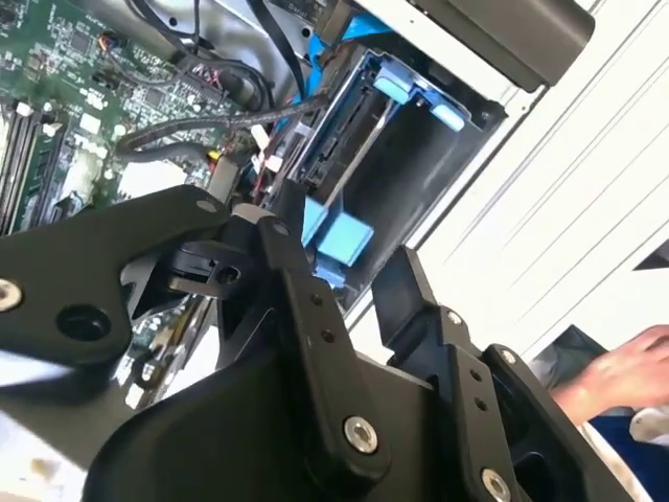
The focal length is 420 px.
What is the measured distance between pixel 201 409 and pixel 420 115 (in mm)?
272

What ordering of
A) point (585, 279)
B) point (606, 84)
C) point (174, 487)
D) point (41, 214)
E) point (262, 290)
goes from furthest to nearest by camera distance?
point (585, 279) > point (41, 214) > point (606, 84) > point (262, 290) > point (174, 487)

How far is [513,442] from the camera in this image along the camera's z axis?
10.1 centimetres

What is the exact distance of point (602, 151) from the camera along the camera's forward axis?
1.154 feet

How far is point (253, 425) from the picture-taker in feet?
0.219

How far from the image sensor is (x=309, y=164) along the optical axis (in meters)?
0.210

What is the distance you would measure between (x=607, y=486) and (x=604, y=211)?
36.3 centimetres

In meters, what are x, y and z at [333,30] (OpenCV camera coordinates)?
(0.000, -0.075, 0.141)

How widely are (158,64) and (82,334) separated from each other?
297 mm

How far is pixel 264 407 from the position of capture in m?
0.070

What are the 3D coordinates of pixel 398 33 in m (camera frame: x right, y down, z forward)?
(0.027, -0.088, 0.168)

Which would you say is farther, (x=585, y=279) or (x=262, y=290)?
(x=585, y=279)

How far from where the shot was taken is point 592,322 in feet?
1.925

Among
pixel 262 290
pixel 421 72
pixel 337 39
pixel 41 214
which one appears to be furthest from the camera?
pixel 41 214

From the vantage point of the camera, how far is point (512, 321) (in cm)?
44.5

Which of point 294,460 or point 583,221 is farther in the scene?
point 583,221

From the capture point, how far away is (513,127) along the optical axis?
0.186 meters

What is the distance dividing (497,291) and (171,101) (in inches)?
13.76

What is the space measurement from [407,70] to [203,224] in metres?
0.132

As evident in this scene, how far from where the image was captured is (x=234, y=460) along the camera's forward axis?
0.198ft

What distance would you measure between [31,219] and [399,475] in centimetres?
39.3

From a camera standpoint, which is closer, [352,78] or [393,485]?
[393,485]

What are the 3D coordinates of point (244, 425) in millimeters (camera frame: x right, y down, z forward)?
(-14, 28, 66)
